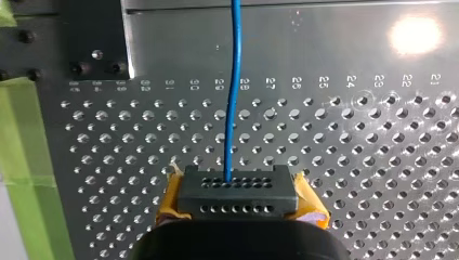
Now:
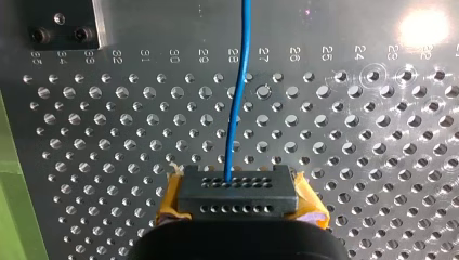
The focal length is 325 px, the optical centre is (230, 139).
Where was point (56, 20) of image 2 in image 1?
[94, 55]
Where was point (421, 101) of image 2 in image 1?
[404, 121]
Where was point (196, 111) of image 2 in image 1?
[212, 130]
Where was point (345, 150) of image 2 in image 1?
[340, 162]
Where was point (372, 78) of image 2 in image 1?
[362, 102]
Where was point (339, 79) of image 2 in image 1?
[334, 103]
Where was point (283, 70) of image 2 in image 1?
[286, 96]
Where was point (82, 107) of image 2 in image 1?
[113, 128]
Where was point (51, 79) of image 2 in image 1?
[86, 104]
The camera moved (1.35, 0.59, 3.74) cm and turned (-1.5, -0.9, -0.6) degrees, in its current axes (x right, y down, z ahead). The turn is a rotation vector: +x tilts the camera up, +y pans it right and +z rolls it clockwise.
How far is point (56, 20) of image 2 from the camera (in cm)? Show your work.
In image 1: (94, 55)
Lens distortion: small
With the camera's turn undone = (94, 55) rotated by (1.5, 0.9, 0.6) degrees = (100, 45)
Shift in x = 100 − 56 = 44 px
Pixels from centre = 100 − 230 = -130 px
Depth = (focal length × move right − pixels from centre × move ahead) ÷ shift = (325 × 1.35 − (-130) × 3.74) ÷ 44 = (438.75 − (-486.2)) ÷ 44 = 924.95 ÷ 44 = 21.0 cm
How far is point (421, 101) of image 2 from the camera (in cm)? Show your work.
In image 1: (404, 121)
Lens distortion: small
With the camera's turn undone = (404, 121) rotated by (1.5, 0.9, 0.6) degrees = (411, 114)
Shift in y = 114 − 101 = 13 px
Pixels from centre = 114 − 139 = -25 px
Depth = (focal length × move down − pixels from centre × move ahead) ÷ shift = (325 × 0.59 − (-25) × 3.74) ÷ 13 = (191.75 − (-93.5)) ÷ 13 = 285.25 ÷ 13 = 21.9 cm
